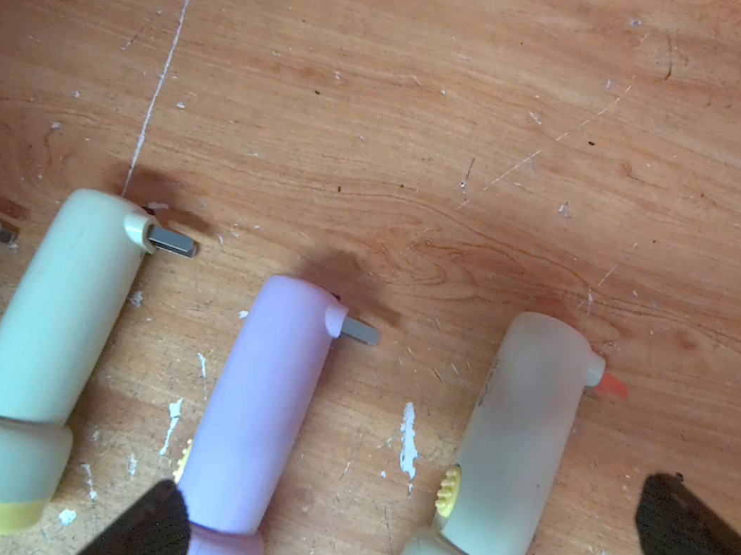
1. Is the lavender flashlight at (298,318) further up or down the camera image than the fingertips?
up
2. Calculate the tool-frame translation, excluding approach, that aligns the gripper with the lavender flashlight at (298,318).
4.8 centimetres to the left / 2.6 centimetres down
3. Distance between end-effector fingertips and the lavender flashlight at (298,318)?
10.8 centimetres
